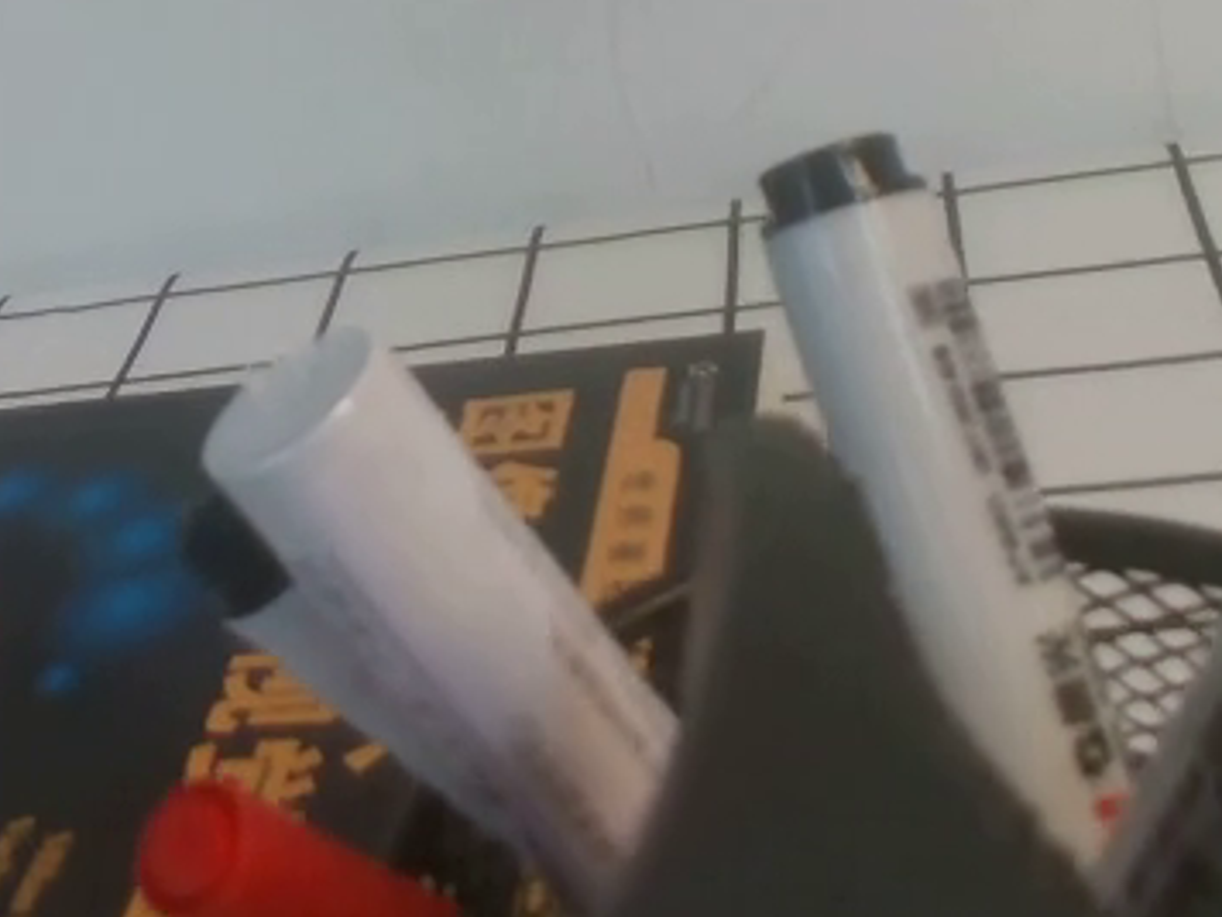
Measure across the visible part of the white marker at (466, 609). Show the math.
Physical span ≈ 1.7 cm
Opposite edges: (369, 685), (546, 549)
Span in the image = √((546 − 369)² + (685 − 549)²) = 223 px
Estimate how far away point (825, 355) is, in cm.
17.8
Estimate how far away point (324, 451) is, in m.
0.142
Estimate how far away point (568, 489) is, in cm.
33.2
